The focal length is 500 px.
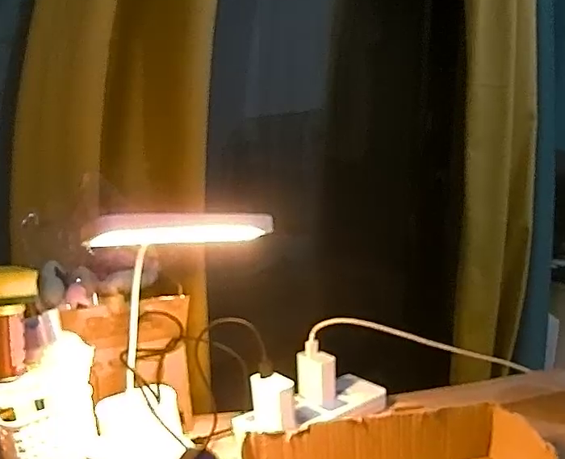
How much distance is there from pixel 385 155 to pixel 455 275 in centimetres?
35.9

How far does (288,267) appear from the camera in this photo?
109.1cm

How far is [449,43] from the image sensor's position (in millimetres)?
1158

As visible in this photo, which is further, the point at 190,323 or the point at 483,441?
the point at 190,323

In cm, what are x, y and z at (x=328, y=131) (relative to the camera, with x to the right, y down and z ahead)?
(10.1, -23.2, 115.2)

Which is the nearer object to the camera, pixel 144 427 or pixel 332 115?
pixel 144 427

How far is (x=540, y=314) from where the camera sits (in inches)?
45.02

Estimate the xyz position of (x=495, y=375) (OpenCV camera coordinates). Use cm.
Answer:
(51.5, 35.5, 108.9)

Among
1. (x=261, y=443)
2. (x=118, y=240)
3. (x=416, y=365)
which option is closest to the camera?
(x=118, y=240)

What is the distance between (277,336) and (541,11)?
3.395ft

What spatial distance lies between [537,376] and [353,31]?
912 mm

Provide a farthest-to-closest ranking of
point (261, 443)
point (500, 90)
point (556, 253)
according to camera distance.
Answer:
point (556, 253) → point (500, 90) → point (261, 443)

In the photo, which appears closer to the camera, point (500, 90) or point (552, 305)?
point (500, 90)

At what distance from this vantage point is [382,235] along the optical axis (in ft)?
4.034

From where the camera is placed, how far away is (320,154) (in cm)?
114.6

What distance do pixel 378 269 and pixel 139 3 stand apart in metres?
0.867

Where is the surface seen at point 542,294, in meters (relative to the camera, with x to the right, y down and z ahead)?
(0.662, 0.157, 1.133)

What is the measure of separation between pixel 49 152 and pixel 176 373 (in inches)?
12.16

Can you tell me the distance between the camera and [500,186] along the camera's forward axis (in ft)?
3.343

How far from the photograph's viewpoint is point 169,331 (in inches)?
20.68

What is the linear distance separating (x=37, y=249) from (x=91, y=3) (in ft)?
0.961

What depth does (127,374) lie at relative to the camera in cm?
48.2

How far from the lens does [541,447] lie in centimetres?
35.6
